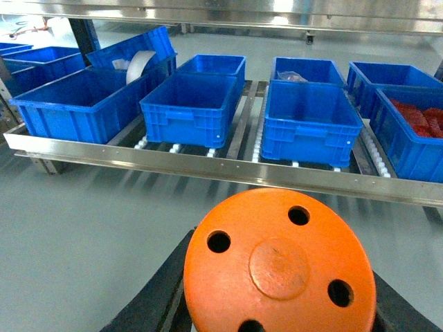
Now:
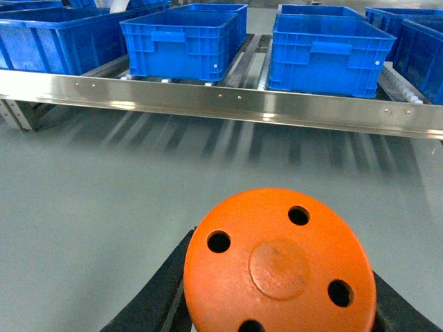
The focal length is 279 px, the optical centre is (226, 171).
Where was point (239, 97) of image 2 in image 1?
[237, 166]
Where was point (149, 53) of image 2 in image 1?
[163, 125]
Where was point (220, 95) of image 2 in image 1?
[222, 164]
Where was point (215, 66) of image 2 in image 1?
[218, 136]
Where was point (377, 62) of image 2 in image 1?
[348, 142]
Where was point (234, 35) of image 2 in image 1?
[234, 96]
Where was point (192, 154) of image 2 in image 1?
[198, 198]
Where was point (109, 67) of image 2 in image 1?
[128, 131]
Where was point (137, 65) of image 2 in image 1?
[153, 133]
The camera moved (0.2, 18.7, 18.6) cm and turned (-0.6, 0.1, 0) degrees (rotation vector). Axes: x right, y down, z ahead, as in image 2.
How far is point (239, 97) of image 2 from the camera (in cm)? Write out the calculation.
In image 1: (237, 166)
Lens distortion: small
Corrected for the turn = (237, 166) rotated by (0.6, -0.1, 0) degrees = (237, 163)
Disparity in y = 163 − 97 = 66 px
Pixels from centre = 163 − 171 = -8 px
Depth = (focal length × move down − pixels from centre × move ahead) ÷ disparity = (279 × 18.7 − (-8) × 18.6) ÷ 66 = (5217.3 − (-148.8)) ÷ 66 = 5366.1 ÷ 66 = 81.3 cm
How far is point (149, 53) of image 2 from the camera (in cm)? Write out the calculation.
In image 1: (163, 125)
Lens distortion: small
Corrected for the turn = (163, 125) rotated by (0.6, -0.1, 0) degrees = (162, 122)
Disparity in y = 122 − 53 = 69 px
Pixels from centre = 122 − 171 = -49 px
Depth = (focal length × move down − pixels from centre × move ahead) ÷ disparity = (279 × 18.7 − (-49) × 18.6) ÷ 69 = (5217.3 − (-911.4)) ÷ 69 = 6128.7 ÷ 69 = 88.8 cm
